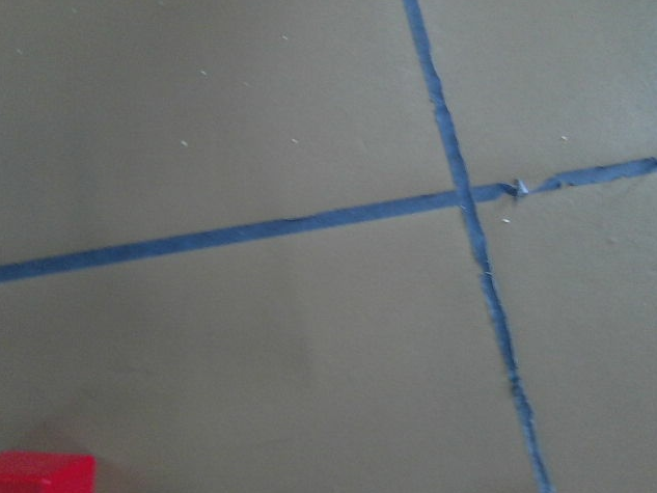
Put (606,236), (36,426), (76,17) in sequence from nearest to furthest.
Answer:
(36,426) → (606,236) → (76,17)

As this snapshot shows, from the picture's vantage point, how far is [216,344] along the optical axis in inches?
10.62

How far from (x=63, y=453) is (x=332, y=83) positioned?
0.262 metres

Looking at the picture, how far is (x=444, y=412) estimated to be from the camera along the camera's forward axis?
265 millimetres

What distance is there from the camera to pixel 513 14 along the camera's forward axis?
0.320m

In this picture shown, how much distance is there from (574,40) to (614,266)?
0.494 feet

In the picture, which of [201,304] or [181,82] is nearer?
[201,304]

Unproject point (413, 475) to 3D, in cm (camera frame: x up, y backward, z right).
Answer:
(-12.3, -25.7, 4.6)

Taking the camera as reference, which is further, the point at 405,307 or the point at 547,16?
the point at 547,16

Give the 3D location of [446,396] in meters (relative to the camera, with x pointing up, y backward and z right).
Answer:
(-0.083, -0.267, 0.065)

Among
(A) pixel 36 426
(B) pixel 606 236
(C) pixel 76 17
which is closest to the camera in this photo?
(A) pixel 36 426

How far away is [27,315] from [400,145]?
0.237 meters

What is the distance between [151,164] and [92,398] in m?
0.137

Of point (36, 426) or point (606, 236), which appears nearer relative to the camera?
point (36, 426)

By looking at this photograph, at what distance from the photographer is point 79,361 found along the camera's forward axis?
266 mm

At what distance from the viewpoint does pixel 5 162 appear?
289mm

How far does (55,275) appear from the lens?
0.905 feet

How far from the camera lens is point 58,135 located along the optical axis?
294mm

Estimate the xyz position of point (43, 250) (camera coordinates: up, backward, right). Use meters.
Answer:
(-0.002, -0.279, -0.165)

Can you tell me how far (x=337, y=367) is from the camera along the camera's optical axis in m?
0.269

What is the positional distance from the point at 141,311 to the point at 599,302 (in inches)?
10.36

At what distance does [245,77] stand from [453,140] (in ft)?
0.446

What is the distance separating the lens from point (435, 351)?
0.891ft
